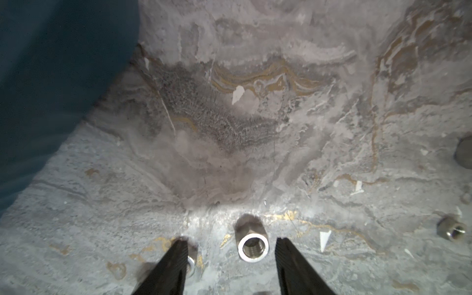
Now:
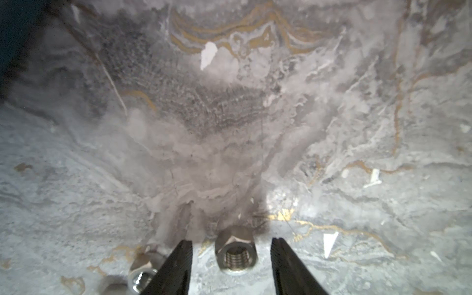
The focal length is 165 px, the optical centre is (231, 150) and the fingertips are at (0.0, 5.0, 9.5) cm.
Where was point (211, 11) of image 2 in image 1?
[242, 65]
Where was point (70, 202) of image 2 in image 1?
[123, 200]
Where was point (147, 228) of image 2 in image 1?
[181, 223]
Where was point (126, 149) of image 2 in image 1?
[172, 160]
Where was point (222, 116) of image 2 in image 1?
[245, 138]
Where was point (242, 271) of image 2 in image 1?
[255, 261]
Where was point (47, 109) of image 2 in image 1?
[117, 128]
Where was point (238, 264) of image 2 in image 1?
[251, 255]
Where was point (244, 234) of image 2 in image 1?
[258, 229]
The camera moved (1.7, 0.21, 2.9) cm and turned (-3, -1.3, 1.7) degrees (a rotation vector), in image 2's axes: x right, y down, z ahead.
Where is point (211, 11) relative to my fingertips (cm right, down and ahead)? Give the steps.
Match in image 1: (242, 65)
Lens distortion: small
Without the rotation = (242, 65) rotated by (3, 1.3, -1.7) degrees = (243, 53)
Disparity in y = 53 - 11 = 42 px
Pixels from centre = 53 - 150 = -97 px
Depth = (focal length · move down - pixels from centre · move ahead) / disparity = (165 · 0.21 - (-97) · 2.9) / 42 = (34.65 - (-281.3)) / 42 = 315.95 / 42 = 7.5 cm
Right of the camera ≈ -0.9 cm
Down from the camera ≈ -5.9 cm
Offset = (right, down, depth) - fingertips = (-0.9, -5.9, 7.5) - (0.0, 5.0, 9.5) = (-0.9, -10.9, -2.0) cm
Between the fingers? no
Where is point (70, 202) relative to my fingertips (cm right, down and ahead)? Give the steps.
Match in image 1: (123, 200)
Lens distortion: small
Without the rotation = (123, 200) rotated by (3, 1.3, -1.7) degrees = (131, 193)
Disparity in x = 131 - 70 = 61 px
Pixels from centre = 131 - 231 = -100 px
Depth = (focal length · move right - pixels from centre · move ahead) / disparity = (165 · 1.7 - (-100) · 2.9) / 61 = (280.5 - (-290)) / 61 = 570.5 / 61 = 9.4 cm
Right of the camera ≈ -9.2 cm
Down from the camera ≈ 2.7 cm
Offset = (right, down, depth) - fingertips = (-9.2, 2.7, 9.4) - (0.0, 5.0, 9.5) = (-9.2, -2.3, -0.1) cm
Between the fingers? no
